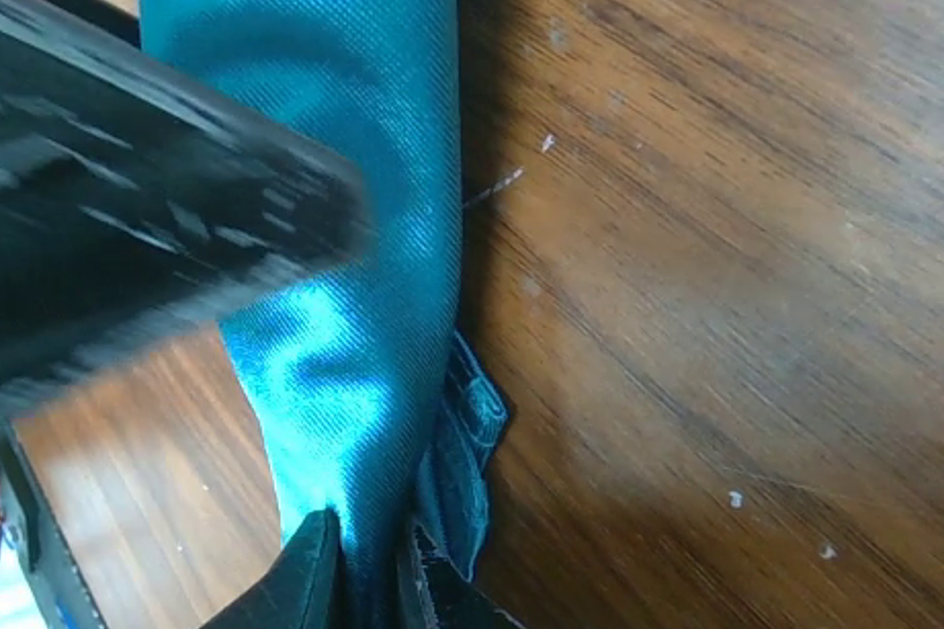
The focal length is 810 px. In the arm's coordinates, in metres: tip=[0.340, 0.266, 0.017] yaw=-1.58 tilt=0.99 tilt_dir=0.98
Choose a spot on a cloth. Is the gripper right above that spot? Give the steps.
Cloth: at (324, 27)
Where the gripper would land: (420, 508)
Gap right in the image ≈ 0.002 m
Gap up in the image ≈ 0.083 m
Image right, in the arm's axes = (cos(yaw), sin(yaw)) = (cos(-1.58), sin(-1.58)) = (-0.009, -1.000)
Image up, in the arm's axes = (-sin(yaw), cos(yaw)) = (1.000, -0.009)
Move = gap right × image right + gap up × image up = 0.002 × (-0.009, -1.000) + 0.083 × (1.000, -0.009) = (0.083, -0.003) m
Goal = tip + move = (0.340, 0.266) + (0.083, -0.003) = (0.423, 0.263) m
Length of the move = √(0.083² + (-0.003)²) = 0.083 m
Lined up (within 0.02 m)? 0.083 ≥ 0.02, so no
